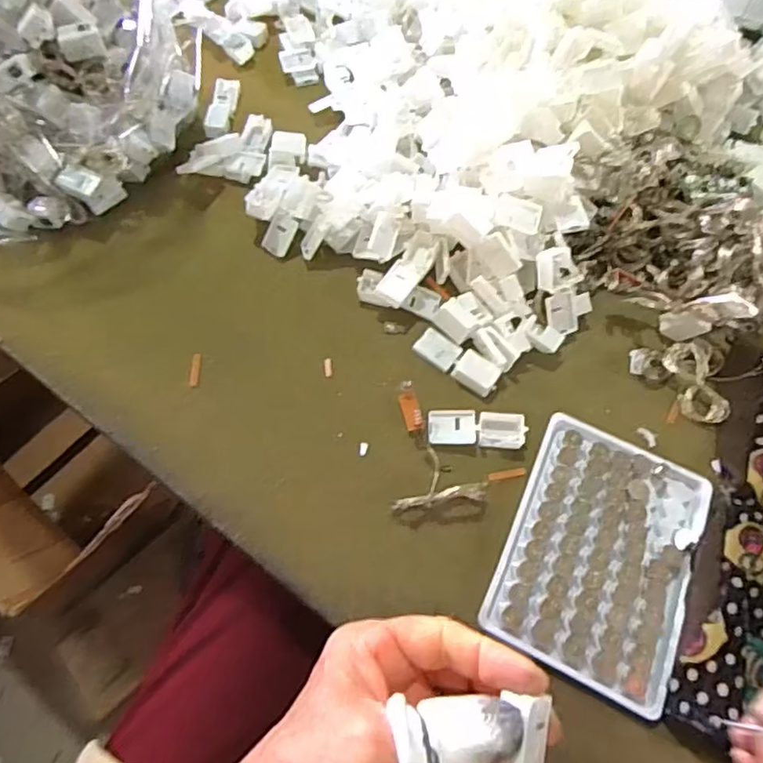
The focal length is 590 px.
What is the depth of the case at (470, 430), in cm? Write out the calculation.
Edge pixels: (426, 425), (527, 432)
Actual size ≈ 6.0 cm
Size in pixels = √((527 - 426)² + (432 - 425)²) = 101 px
Distance = focal length · actual size / size in pixels = 590 · 6.0 / 101 = 35.0 cm
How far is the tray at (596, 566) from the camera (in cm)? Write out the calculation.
Edge pixels: (650, 451), (566, 677)
Actual size ≈ 13.1 cm
Size in pixels = √((650 - 566)² + (677 - 451)²) = 241 px
Distance = focal length · actual size / size in pixels = 590 · 13.1 / 241 = 32.1 cm
